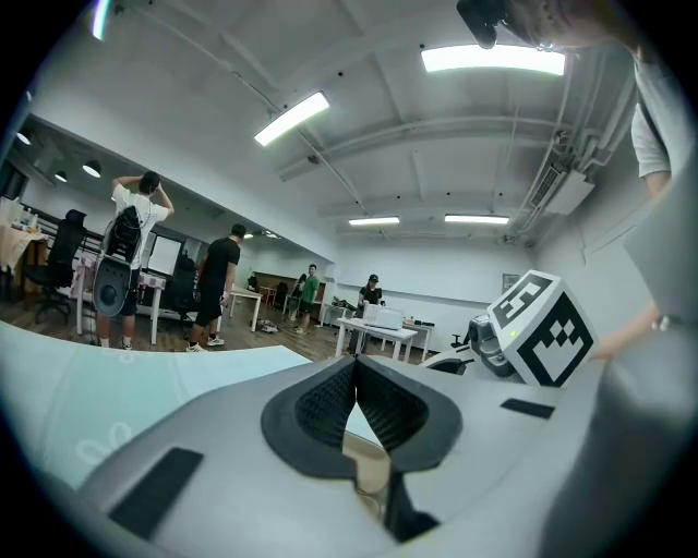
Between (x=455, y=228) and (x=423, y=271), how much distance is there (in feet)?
4.48

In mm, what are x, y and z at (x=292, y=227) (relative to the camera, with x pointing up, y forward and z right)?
(1244, 3906, -1456)

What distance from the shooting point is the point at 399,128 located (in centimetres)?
177.1

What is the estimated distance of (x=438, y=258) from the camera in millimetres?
3967

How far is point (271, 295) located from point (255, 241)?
2203 millimetres

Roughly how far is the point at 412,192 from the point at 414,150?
107.5 centimetres

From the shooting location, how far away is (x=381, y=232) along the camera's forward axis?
4441mm

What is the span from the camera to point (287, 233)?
379.9 cm

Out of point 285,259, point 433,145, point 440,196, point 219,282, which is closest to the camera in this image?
point 219,282

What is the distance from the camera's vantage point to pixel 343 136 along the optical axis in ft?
7.46

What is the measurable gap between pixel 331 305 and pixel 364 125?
427.5 cm

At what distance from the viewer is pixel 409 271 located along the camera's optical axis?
4.28 meters

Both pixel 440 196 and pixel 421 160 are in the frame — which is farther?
pixel 440 196

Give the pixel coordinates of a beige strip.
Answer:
[368, 459]

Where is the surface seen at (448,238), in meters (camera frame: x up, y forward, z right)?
(1.021, 3.915, 2.574)

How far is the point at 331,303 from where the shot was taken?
515.8 centimetres

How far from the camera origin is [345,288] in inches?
202.49

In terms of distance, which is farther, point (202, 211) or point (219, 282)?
point (202, 211)
